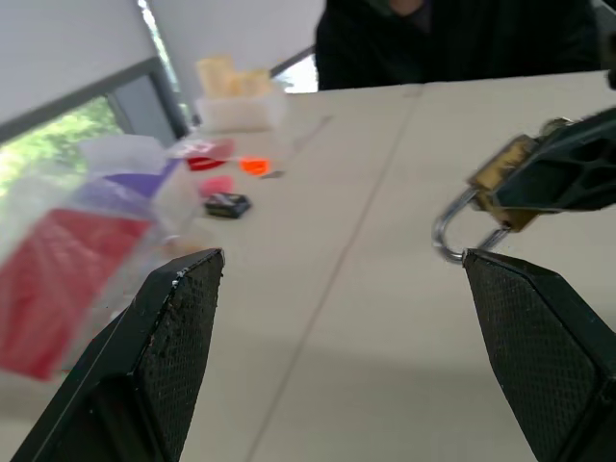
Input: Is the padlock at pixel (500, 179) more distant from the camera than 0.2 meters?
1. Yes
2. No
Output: 2
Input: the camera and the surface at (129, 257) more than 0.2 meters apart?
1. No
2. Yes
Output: 2
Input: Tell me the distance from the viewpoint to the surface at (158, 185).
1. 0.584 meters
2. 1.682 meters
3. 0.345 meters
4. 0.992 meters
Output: 3
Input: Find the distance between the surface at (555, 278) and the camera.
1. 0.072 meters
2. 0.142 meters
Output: 1
